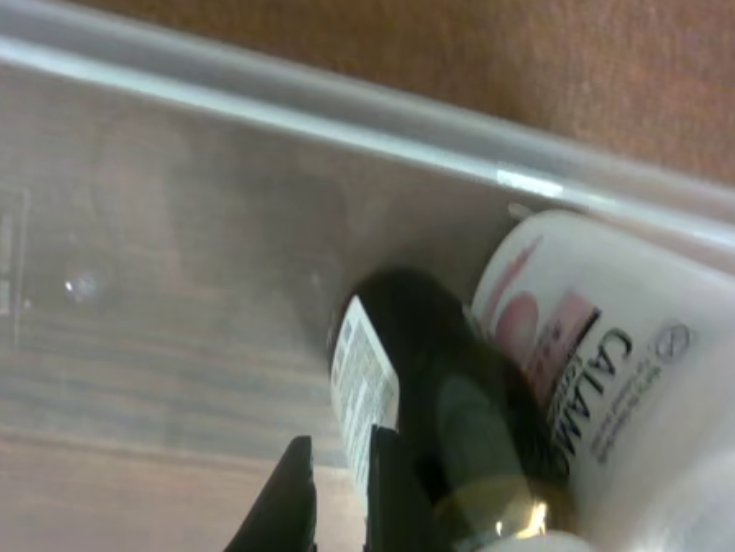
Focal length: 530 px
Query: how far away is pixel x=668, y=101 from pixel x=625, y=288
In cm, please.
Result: Estimated: 9.3 cm.
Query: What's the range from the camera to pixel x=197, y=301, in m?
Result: 0.159 m.
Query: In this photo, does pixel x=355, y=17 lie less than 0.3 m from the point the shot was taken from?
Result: yes
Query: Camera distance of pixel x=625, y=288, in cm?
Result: Depth: 10.5 cm.
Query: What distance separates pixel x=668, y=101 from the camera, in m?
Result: Close to 0.167 m.
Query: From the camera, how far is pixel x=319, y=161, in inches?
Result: Around 6.0 in.
